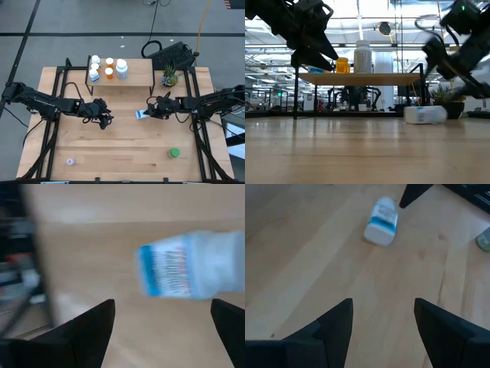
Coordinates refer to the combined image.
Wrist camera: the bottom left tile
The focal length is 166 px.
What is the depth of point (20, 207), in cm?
48.3
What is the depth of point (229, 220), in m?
0.123
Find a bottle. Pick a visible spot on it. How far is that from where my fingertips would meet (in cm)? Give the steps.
Where the fingertips would meet: pixel (163, 305), depth ≈ 10.9 cm
Bottle: pixel (192, 265), depth ≈ 11.8 cm
Ahead = object depth − fingertip depth = 11.8 − 10.9 = 0.9 cm
Right of the fingertips ≈ 2.2 cm
Down from the fingertips ≈ -2.7 cm
Straight-line distance = √(ahead² + right² + down²) = √(0.9² + 2.2² + (-2.7)²) = 3.6 cm
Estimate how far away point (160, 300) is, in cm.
19.5
